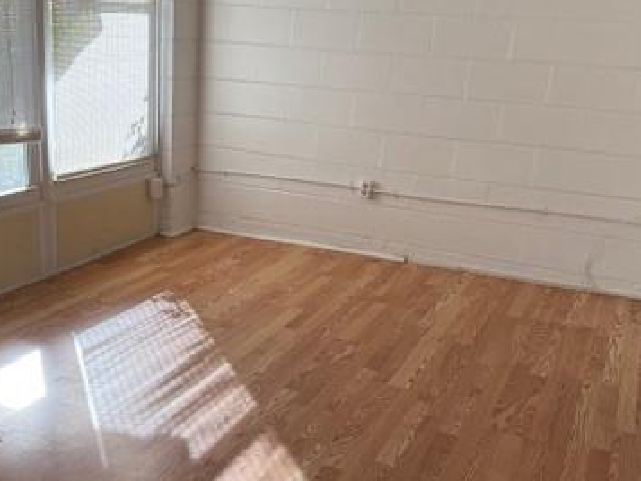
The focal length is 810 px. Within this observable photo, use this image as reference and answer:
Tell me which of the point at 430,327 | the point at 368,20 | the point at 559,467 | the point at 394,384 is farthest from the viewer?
the point at 368,20

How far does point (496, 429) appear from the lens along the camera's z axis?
2910 mm

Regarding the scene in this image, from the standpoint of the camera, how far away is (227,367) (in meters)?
3.26

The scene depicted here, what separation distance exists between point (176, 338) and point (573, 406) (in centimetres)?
164

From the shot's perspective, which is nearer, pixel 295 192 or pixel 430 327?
pixel 430 327

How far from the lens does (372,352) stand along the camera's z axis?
3525mm

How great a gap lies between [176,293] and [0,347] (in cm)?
105

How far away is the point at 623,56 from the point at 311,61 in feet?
5.54

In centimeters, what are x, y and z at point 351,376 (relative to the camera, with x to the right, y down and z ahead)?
(12, 55, 327)

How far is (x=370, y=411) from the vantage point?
2.97 m

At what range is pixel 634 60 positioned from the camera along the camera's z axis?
14.2ft

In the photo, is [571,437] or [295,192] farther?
[295,192]

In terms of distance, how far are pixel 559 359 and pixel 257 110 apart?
246cm

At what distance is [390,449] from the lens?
272 cm

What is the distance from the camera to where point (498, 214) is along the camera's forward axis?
4.73 metres

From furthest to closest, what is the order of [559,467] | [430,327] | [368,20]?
[368,20]
[430,327]
[559,467]

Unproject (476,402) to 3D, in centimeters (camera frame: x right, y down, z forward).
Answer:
(59, 62, 311)

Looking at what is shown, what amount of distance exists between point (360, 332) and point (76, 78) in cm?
199

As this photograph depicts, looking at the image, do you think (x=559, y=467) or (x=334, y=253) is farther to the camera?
(x=334, y=253)

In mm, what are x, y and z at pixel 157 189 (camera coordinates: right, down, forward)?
(-1020, -318, 5009)

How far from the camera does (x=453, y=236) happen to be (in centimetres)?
485

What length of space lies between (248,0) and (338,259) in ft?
5.42

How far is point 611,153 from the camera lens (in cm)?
445
